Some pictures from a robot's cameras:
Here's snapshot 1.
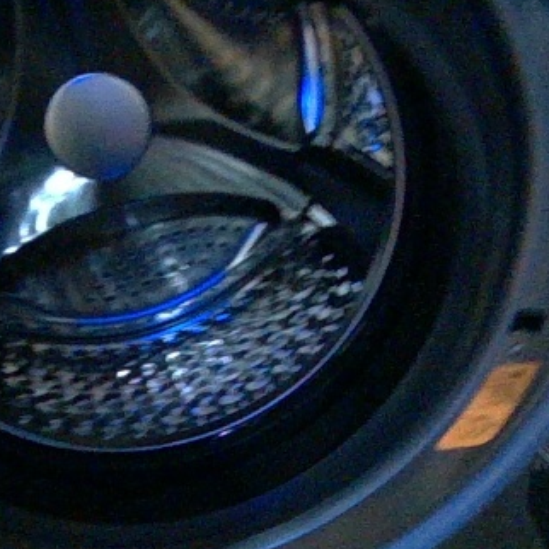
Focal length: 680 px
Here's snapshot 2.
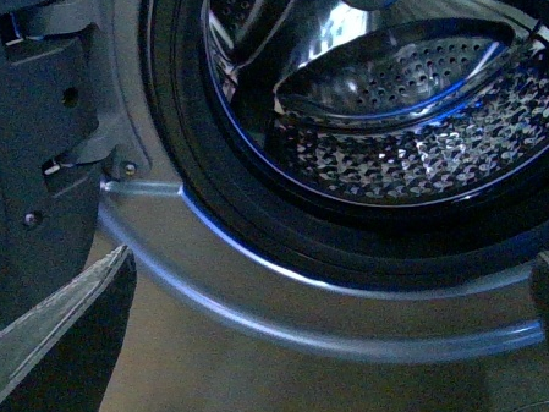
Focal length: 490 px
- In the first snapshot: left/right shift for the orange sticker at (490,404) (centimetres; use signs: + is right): +16
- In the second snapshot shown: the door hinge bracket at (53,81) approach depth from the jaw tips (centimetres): 16
